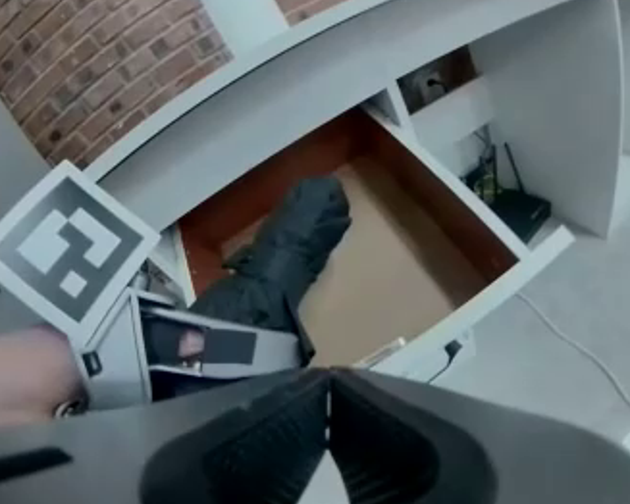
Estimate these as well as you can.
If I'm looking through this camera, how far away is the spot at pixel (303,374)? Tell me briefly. The distance between the lens and the spot at pixel (303,374) is 107 mm.
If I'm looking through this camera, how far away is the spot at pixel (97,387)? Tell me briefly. The distance between the lens and the spot at pixel (97,387) is 106 mm.
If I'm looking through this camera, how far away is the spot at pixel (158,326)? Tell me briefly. The distance between the lens and the spot at pixel (158,326) is 141 mm.
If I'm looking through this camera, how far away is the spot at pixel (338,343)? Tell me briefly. The distance between the lens and the spot at pixel (338,343) is 327 mm.
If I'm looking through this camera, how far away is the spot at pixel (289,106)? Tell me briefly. The distance between the lens and the spot at pixel (289,106) is 256 mm.
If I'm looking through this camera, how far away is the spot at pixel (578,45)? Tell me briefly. The distance between the lens and the spot at pixel (578,45) is 367 mm.
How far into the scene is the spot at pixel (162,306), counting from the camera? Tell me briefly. The camera sees the spot at pixel (162,306) at a depth of 139 mm.
